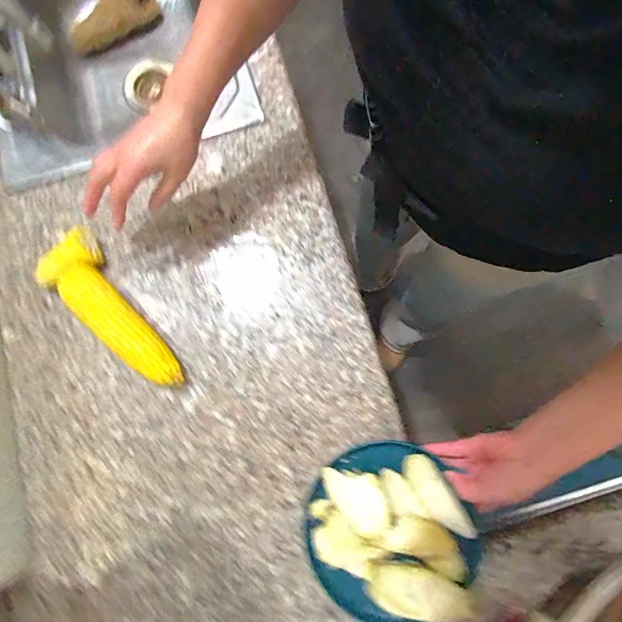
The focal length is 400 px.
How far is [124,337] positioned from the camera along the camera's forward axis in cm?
51.0

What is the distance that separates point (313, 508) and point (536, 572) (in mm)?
282

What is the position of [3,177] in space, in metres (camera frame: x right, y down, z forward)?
(-0.448, -0.195, 0.594)

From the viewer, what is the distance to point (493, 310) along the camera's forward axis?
1.194 m

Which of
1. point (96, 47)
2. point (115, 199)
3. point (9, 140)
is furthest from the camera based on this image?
point (96, 47)

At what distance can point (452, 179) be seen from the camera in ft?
1.377

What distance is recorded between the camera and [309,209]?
587mm

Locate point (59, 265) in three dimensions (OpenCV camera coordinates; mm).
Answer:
(-327, -59, 530)

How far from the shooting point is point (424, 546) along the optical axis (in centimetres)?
45.9

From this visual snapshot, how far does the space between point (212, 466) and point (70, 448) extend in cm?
18.6

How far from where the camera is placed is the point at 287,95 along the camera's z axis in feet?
2.022

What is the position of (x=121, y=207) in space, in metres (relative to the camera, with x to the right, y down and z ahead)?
(-0.214, -0.117, 0.459)

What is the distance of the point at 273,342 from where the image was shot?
0.558 m

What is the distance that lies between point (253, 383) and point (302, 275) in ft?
0.535

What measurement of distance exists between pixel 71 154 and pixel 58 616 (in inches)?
24.23

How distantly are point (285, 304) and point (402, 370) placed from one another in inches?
30.38

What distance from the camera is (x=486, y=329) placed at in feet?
3.955

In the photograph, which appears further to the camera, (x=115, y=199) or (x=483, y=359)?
(x=483, y=359)

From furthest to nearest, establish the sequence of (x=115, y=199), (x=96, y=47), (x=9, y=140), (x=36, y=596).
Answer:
(x=96, y=47)
(x=9, y=140)
(x=36, y=596)
(x=115, y=199)

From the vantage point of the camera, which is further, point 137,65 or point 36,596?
point 137,65

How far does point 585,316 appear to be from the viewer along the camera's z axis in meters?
1.104

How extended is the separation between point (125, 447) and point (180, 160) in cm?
37.4
